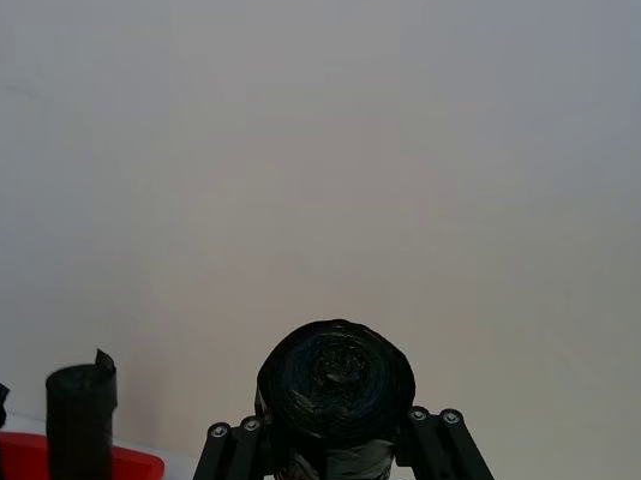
Could you estimate how far point (120, 442) is from the camera (millimetres)?

517 mm

Kindly provide the distance between point (121, 399) and point (313, 55). Report lengths in millimetres.

395 mm

Distance to point (346, 305) exceeds distance to point (313, 55) by how much (millimetres)?

62 mm

What's the as-the-crow-flies distance from point (553, 106) to point (107, 36) (millimetres)?

355 mm

quick check: point (121, 399) or point (107, 36) closer to cam?

point (107, 36)

how far is point (120, 442) from point (624, 351) in real life
Report lengths in millimetres.

508 mm

Give me the depth of point (553, 106). Report lengths in millimetres.

347 mm

depth from camera for point (624, 351)
Report lengths in millimetres.

397 mm

